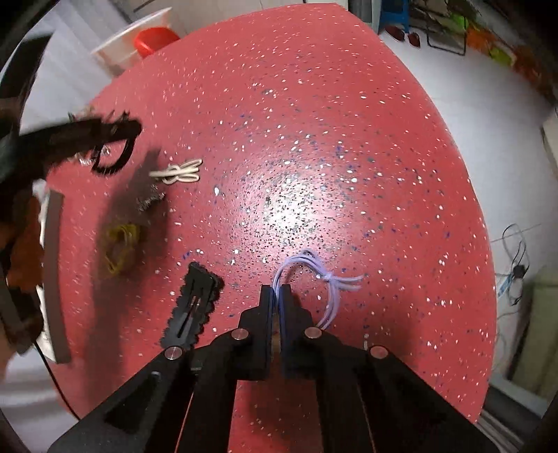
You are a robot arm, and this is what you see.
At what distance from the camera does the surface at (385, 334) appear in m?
Approximately 0.118 meters.

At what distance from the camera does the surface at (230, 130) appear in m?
Approximately 0.171 meters.

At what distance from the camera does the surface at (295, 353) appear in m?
Approximately 0.067 meters.

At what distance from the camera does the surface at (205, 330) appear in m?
Approximately 0.144 meters.

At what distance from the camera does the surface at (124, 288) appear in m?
Approximately 0.167 meters.

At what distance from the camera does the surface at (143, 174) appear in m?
Approximately 0.186 meters.

